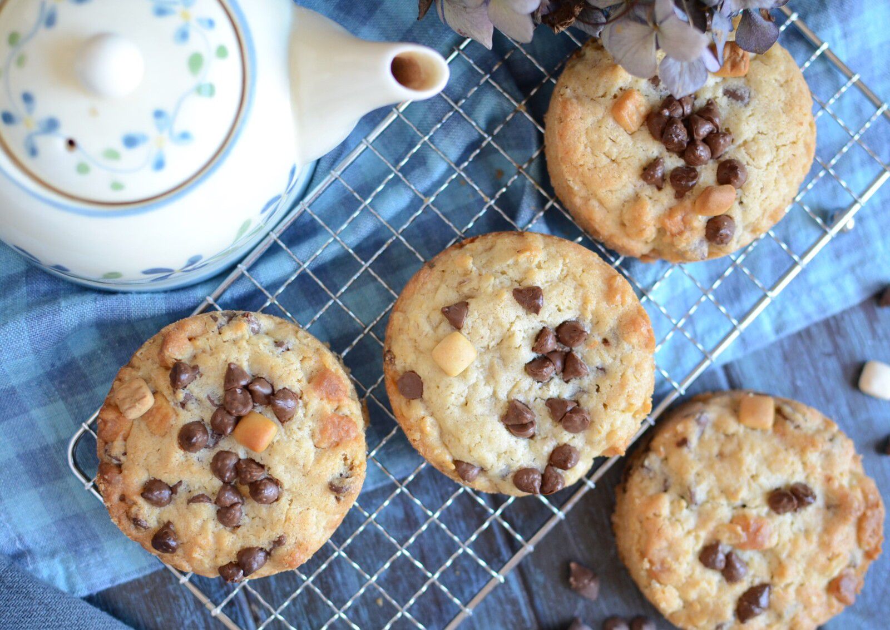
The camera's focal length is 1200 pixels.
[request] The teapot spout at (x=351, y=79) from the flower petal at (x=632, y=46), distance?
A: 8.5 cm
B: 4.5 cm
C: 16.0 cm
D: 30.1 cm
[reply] A
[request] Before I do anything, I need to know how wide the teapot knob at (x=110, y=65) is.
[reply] 1.7 cm
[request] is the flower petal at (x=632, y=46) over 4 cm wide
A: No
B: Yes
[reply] A
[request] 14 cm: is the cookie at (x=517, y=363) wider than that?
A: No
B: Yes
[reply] A
